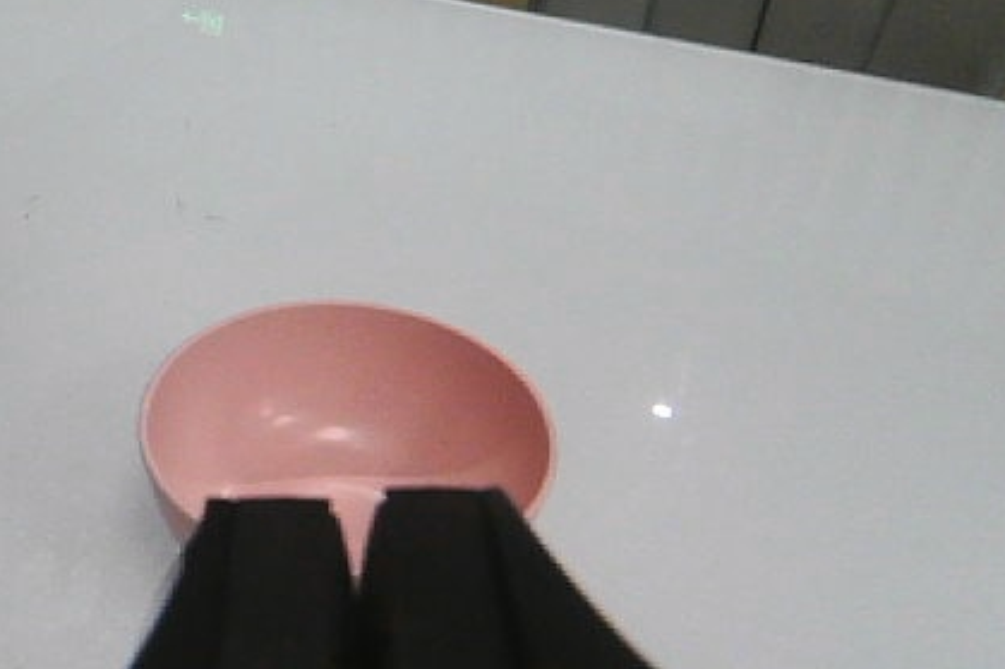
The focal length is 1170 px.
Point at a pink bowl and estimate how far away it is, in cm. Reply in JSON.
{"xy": [332, 401], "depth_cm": 45.2}
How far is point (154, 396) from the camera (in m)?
0.40
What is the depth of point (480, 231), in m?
0.61
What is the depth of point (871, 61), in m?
1.20
